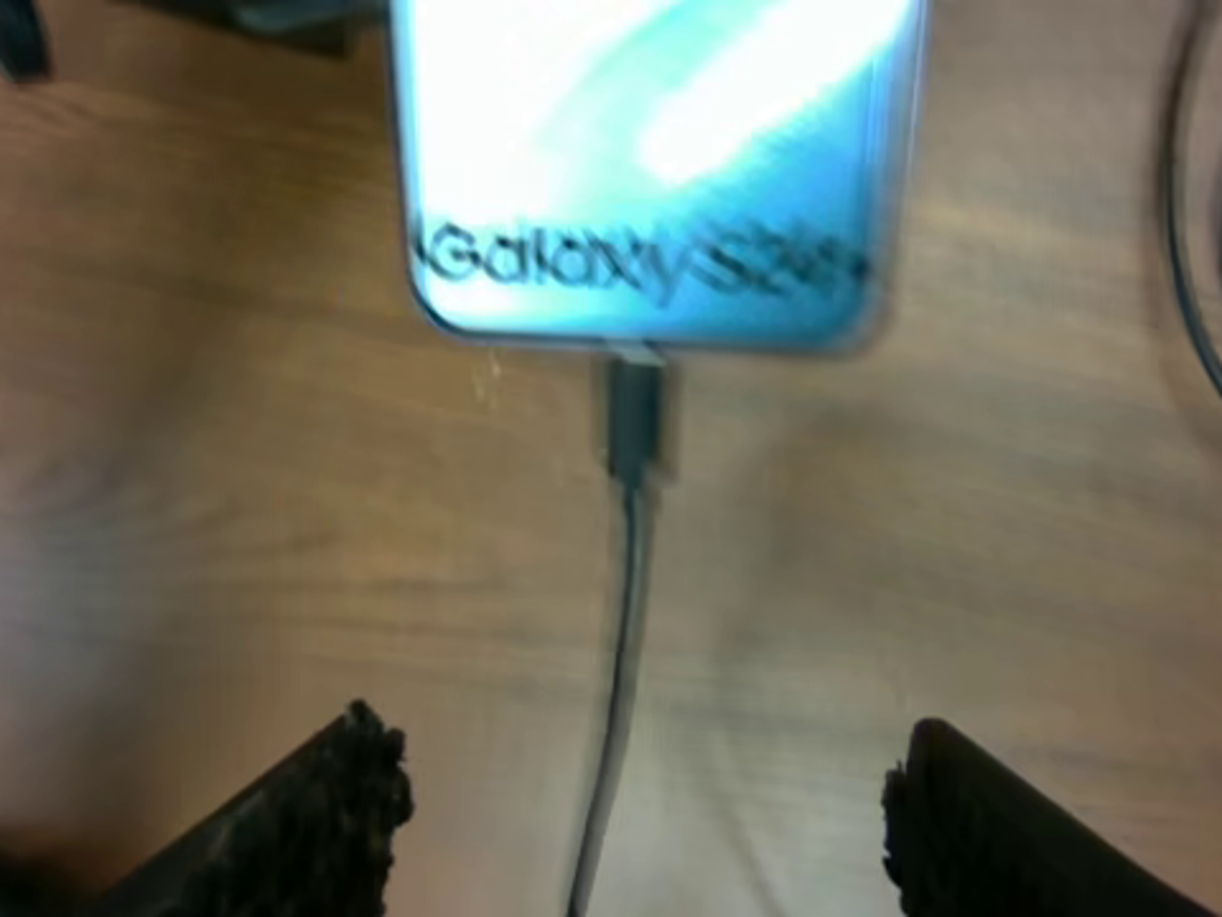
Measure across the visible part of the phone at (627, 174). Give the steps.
Actual size ~ 7.5 cm
Endpoints: (400, 174), (902, 174)
Apparent size = 902 - 400 = 502 px
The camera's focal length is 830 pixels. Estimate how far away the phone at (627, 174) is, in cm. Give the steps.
Depth = focal length * actual size / apparent size = 830 * 7.5 / 502 = 12.4 cm
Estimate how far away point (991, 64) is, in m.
0.264
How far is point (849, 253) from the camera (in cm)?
11.9
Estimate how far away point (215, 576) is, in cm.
35.3
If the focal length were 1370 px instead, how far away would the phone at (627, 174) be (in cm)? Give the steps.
Depth = focal length * actual size / apparent size = 1370 * 7.5 / 502 = 20.5 cm
